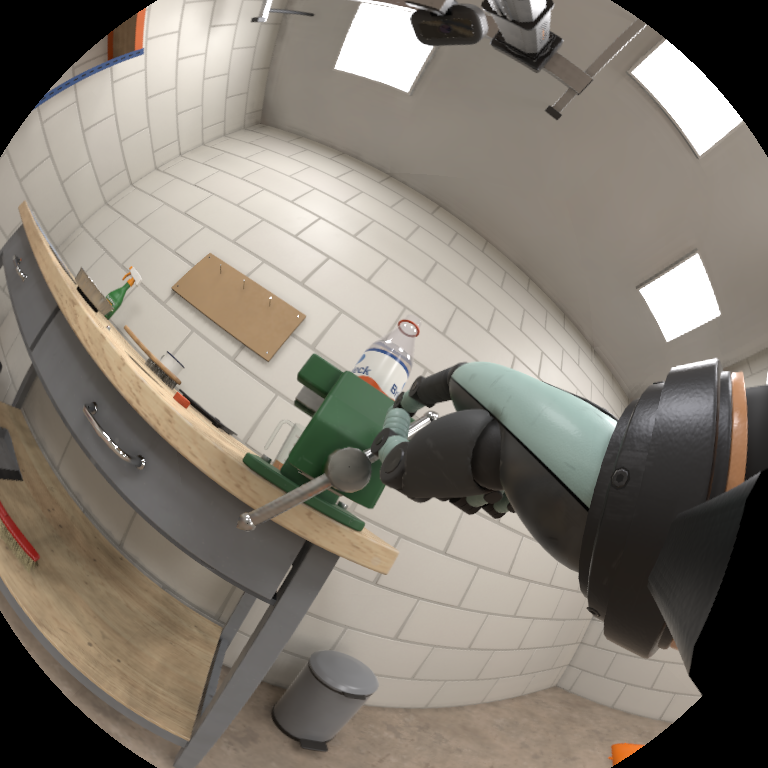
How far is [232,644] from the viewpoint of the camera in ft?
1.791

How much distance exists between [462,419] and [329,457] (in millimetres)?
105

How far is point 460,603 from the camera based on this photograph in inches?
35.21

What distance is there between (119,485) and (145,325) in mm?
921

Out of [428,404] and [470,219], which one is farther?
[470,219]

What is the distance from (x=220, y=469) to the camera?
25.2 centimetres

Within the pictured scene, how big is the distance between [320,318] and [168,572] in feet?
3.907

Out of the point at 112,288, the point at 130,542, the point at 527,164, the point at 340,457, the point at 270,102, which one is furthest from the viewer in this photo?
the point at 270,102

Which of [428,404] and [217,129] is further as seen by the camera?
[217,129]

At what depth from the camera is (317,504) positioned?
278 millimetres

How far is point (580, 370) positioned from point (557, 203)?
125.1 cm

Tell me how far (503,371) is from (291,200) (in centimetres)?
165.5

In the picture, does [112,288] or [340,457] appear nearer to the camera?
[340,457]

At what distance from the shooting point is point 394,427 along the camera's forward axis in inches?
5.87

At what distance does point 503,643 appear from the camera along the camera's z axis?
0.869m

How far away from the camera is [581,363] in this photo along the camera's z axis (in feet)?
5.736

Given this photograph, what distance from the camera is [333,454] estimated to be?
16.0 centimetres

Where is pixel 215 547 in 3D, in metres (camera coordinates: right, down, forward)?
(-0.222, 0.216, 0.259)

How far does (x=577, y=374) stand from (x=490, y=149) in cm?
171.0

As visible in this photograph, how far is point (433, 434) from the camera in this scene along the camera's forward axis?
0.085 meters

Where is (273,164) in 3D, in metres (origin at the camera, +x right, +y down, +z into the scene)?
(-0.755, -1.500, 1.293)

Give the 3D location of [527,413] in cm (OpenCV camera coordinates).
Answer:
(3.7, 0.8, 6.3)

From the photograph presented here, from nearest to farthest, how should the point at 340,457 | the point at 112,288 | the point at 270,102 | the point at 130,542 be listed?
the point at 340,457, the point at 130,542, the point at 112,288, the point at 270,102
